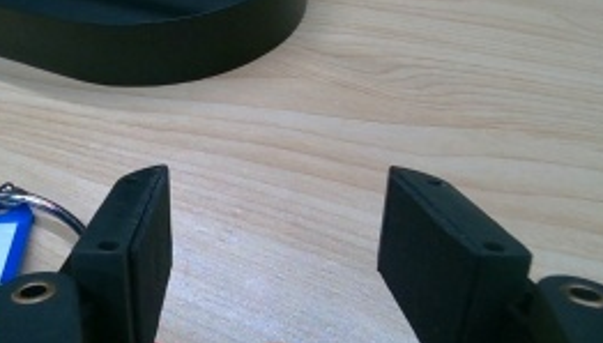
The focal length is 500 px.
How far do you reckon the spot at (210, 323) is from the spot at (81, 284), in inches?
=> 2.9 inches
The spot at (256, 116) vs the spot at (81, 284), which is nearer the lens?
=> The spot at (81, 284)
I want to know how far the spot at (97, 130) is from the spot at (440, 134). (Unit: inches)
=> 5.2 inches
